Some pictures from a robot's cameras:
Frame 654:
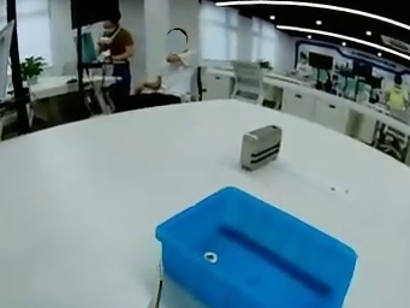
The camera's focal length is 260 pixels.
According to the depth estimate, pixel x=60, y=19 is 3686 millimeters from the camera.
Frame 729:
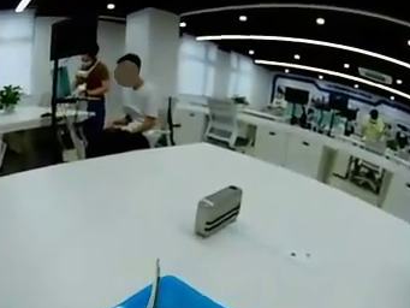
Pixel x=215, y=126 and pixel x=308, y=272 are 2946 millimeters apart.
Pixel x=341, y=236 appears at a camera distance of 517 millimeters.
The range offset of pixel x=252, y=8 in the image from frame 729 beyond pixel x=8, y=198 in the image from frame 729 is 3622 millimeters.
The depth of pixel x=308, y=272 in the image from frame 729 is 375 millimeters.
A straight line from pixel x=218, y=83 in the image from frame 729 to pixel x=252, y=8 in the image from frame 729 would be 2550 millimeters long.
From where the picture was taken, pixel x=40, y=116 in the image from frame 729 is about 1929 millimeters away.
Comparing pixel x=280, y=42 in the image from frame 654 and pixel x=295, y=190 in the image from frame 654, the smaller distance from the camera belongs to pixel x=295, y=190 in the image from frame 654.
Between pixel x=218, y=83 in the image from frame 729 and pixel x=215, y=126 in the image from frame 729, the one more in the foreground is pixel x=215, y=126 in the image from frame 729.
